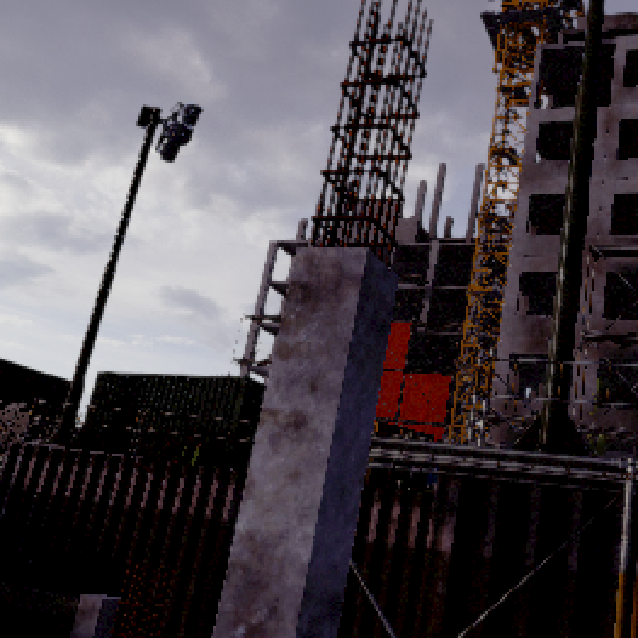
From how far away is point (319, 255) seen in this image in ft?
19.4

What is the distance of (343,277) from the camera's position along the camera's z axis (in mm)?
5754

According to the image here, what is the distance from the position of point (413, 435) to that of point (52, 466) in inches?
399

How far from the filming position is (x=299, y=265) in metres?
5.96

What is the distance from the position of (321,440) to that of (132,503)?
1723 centimetres

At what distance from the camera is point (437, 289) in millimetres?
64585

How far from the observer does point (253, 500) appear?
5505 millimetres

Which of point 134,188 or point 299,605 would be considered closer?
point 299,605

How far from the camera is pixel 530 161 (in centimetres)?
3694

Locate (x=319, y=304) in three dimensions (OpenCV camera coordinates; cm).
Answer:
(3, -11, 577)

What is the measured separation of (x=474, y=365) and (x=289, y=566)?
42.6m

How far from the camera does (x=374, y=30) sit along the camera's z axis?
255 inches

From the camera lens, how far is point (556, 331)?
1010cm

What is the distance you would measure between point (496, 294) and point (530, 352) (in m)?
15.4

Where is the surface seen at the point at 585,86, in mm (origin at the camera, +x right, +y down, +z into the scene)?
(3995, -3494, 11071)

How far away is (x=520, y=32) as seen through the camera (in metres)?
55.7

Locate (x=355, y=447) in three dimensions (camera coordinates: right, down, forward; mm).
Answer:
(289, 931, 5676)

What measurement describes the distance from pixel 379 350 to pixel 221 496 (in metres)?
15.3

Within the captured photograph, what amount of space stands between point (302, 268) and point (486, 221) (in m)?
46.2
